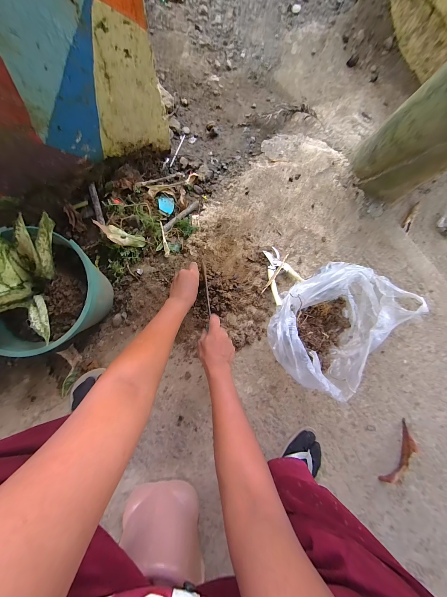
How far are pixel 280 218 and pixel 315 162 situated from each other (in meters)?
0.23

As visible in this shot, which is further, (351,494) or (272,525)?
(351,494)

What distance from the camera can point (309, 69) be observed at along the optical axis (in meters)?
0.74

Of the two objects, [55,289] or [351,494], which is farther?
[351,494]

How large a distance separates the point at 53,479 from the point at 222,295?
43.0 centimetres

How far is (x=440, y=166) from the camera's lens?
50.1 cm

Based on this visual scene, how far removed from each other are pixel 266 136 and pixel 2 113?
2.165 feet

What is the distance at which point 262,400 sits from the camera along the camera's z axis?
551 mm

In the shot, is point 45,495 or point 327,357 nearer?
point 45,495

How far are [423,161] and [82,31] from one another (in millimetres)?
723

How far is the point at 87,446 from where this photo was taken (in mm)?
188

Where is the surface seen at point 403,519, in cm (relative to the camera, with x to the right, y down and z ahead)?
(47.2, 57.9, 55.7)

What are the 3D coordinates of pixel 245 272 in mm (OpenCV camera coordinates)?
(61, -72, 588)

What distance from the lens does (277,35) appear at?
73.5 centimetres

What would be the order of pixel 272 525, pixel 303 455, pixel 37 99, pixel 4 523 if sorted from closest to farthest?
pixel 4 523
pixel 272 525
pixel 37 99
pixel 303 455

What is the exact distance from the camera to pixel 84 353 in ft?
1.72

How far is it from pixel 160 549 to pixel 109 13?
908 millimetres

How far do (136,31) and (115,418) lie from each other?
1.995 ft

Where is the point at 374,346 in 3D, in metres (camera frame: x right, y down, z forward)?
(0.362, 0.115, 0.509)

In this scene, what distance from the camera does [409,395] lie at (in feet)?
1.94

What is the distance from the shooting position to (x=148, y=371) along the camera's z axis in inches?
11.35

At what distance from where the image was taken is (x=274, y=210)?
63.1 cm

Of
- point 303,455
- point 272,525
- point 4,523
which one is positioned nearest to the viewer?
point 4,523
